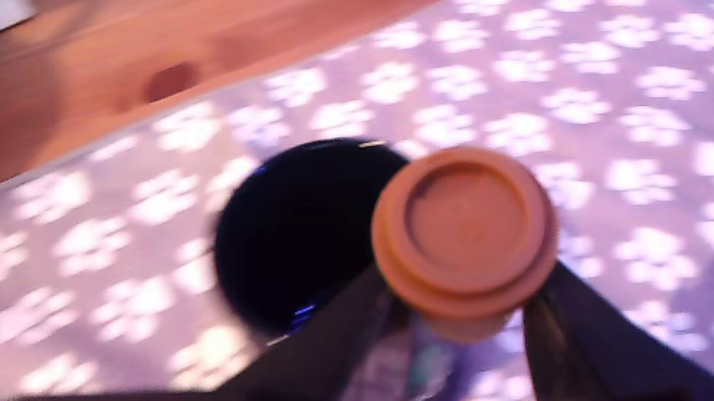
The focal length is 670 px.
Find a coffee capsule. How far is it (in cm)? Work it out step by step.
Position in the image: (466, 233)
Edge pixels: (464, 146), (464, 320)
Apparent span = 320 − 146 = 174 px
Physical span ≈ 2.7 cm
Depth = focal length × physical span ÷ apparent span = 670 × 2.7 ÷ 174 = 10.4 cm
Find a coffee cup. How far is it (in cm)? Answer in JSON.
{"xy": [301, 233], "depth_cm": 26.7}
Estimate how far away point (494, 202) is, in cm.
10.3
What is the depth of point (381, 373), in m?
0.10
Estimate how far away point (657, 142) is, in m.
0.36
